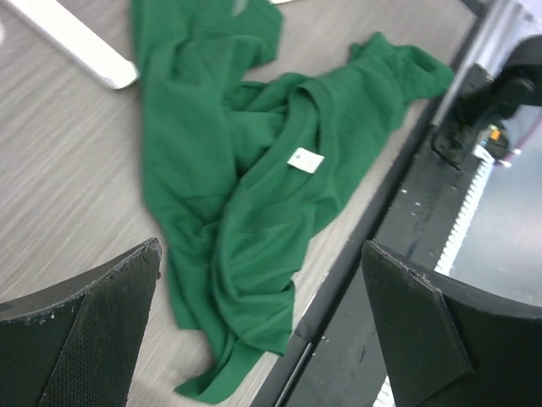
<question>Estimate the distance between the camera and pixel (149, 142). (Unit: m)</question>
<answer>about 0.344 meters</answer>
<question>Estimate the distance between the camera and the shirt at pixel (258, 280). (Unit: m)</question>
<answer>about 0.337 meters</answer>
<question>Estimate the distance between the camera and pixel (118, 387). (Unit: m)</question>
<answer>about 0.107 meters</answer>
